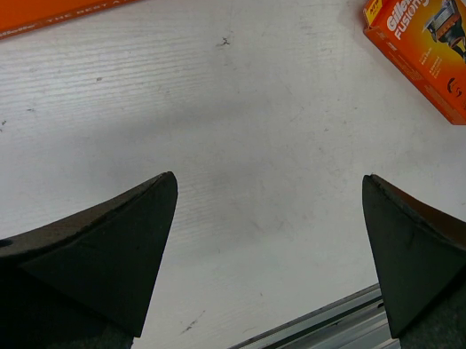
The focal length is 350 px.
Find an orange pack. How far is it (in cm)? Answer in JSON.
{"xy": [421, 25], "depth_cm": 36.6}
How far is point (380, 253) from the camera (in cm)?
12.4
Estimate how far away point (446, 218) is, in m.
0.10
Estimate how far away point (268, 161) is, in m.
0.34
